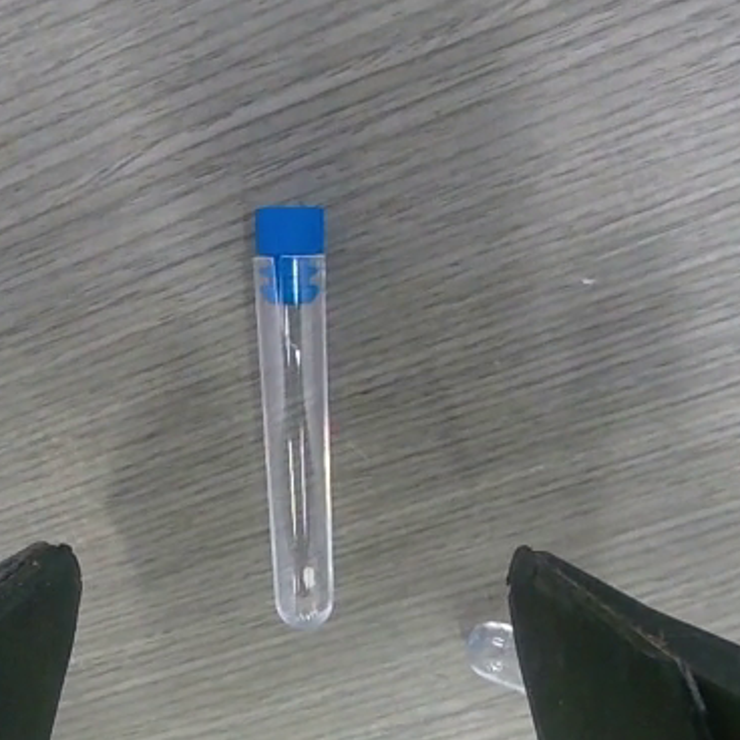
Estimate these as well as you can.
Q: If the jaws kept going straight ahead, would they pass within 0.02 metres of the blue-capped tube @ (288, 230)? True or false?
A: false
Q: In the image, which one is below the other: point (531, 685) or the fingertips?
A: In the image, point (531, 685) is below the fingertips.
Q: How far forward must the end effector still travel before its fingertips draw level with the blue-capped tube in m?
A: The blue-capped tube is 0.044 metres ahead.
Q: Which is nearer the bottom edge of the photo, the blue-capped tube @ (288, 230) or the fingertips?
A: The fingertips are closer to the bottom edge than the blue-capped tube @ (288, 230).
